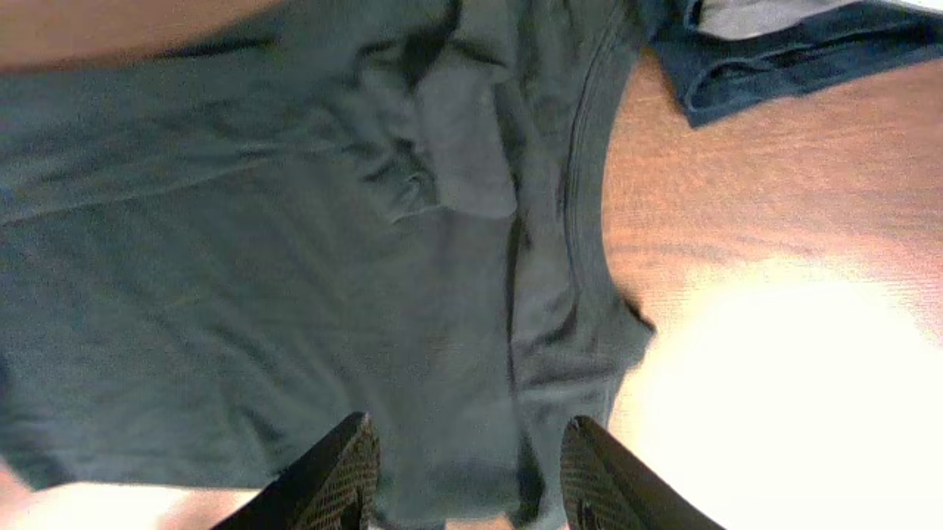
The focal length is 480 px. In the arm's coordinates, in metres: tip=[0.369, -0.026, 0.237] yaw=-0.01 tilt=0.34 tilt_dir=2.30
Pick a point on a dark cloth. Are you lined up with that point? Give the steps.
Dark cloth: at (862, 39)
Spot straight below the gripper: (552, 254)
Error right in the image: about 0.157 m
Error up in the image: about 0.126 m
Image right, in the arm's axes = (cos(yaw), sin(yaw)) = (cos(-0.01), sin(-0.01)) = (1.000, -0.010)
Image up, in the arm's axes = (-sin(yaw), cos(yaw)) = (0.010, 1.000)
Move = error right * image right + error up * image up = 0.157 * (1.000, -0.010) + 0.126 * (0.010, 1.000) = (0.158, 0.124) m
Goal = tip + move = (0.369, -0.026) + (0.158, 0.124) = (0.527, 0.098) m
Distance to move = sqrt(0.158^2 + 0.124^2) = 0.201 m
Lined up (within 0.02 m)? 0.201 >= 0.02, so no
